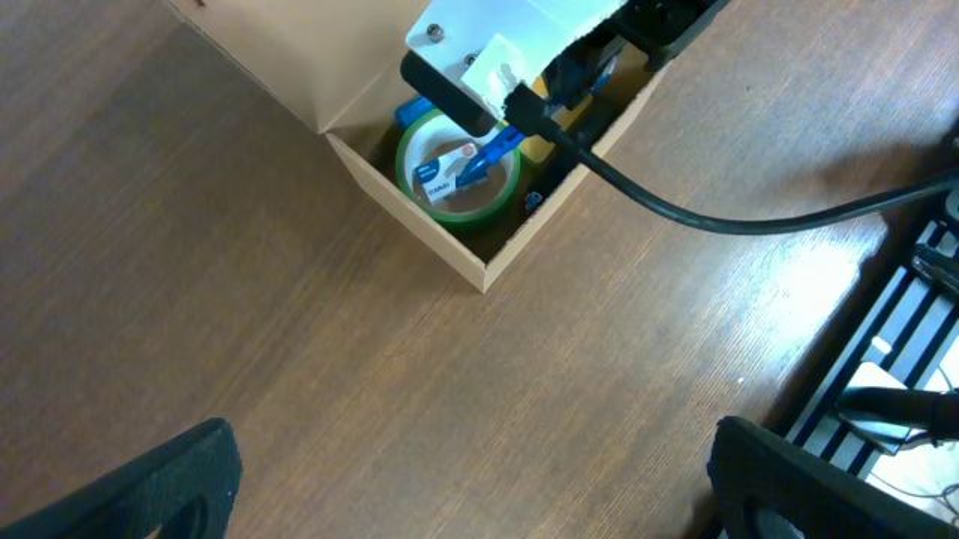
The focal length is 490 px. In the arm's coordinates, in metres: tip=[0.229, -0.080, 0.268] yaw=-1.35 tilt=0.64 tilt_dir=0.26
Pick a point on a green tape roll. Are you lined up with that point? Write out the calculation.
Green tape roll: at (435, 129)
Where the gripper would land if lowered straight down: (489, 382)
Error right in the image ≈ -0.042 m
Error up in the image ≈ 0.187 m
Image right, in the arm's axes = (cos(yaw), sin(yaw)) = (cos(-1.35), sin(-1.35)) = (0.219, -0.976)
Image up, in the arm's axes = (-sin(yaw), cos(yaw)) = (0.976, 0.219)
Move = error right × image right + error up × image up = -0.042 × (0.219, -0.976) + 0.187 × (0.976, 0.219) = (0.173, 0.082) m
Goal = tip + move = (0.229, -0.080) + (0.173, 0.082) = (0.402, 0.002) m
Length of the move = √(0.173² + 0.082²) = 0.191 m
Lined up (within 0.02 m)? 0.191 ≥ 0.02, so no
